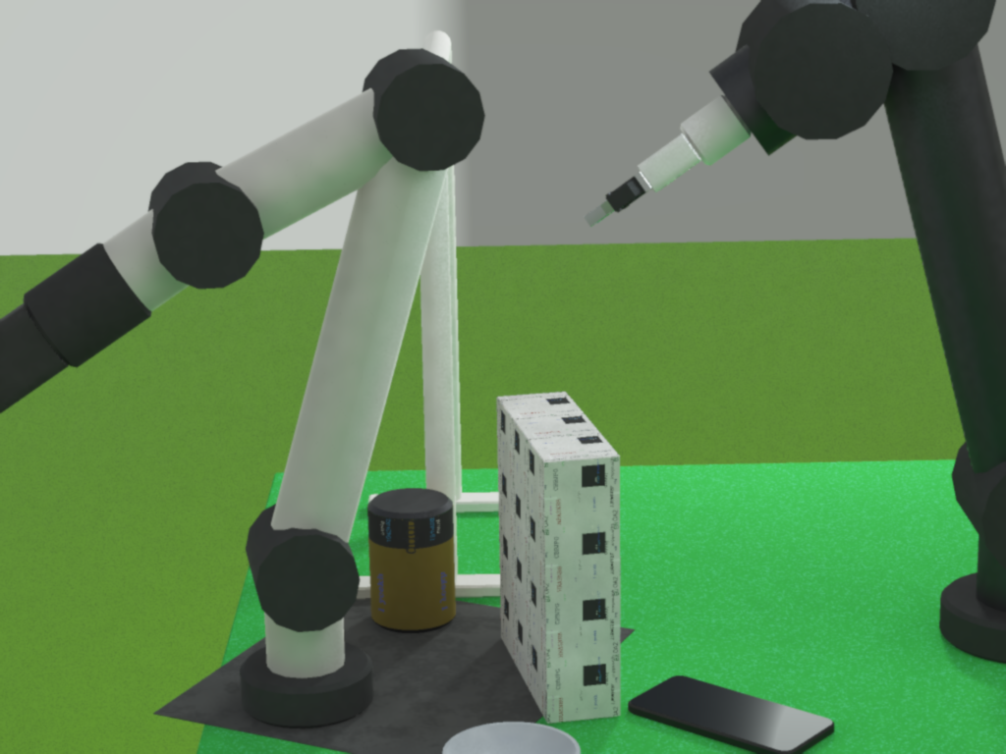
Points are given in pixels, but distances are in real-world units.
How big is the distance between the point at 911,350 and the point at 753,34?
3507 millimetres

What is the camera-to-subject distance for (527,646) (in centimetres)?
180.6

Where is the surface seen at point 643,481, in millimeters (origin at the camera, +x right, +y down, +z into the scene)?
(146, 108, 2313)

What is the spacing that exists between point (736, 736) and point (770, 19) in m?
0.551

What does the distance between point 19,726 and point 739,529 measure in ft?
4.919

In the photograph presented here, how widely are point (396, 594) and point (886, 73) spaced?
605 millimetres

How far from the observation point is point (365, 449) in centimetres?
172.5

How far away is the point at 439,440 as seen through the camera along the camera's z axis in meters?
1.967

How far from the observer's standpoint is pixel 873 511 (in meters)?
2.214

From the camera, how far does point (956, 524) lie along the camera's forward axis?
2171 millimetres

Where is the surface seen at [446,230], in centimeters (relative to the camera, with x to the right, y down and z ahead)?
(-4.8, -12.6, 192.1)

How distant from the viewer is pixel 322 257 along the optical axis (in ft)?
20.330

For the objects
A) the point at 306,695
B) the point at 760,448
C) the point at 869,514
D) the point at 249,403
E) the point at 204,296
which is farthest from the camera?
the point at 204,296

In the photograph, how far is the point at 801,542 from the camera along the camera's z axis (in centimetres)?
213.2

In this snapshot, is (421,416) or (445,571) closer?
(445,571)

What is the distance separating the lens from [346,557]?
1.722m

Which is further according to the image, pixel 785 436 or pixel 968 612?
pixel 785 436
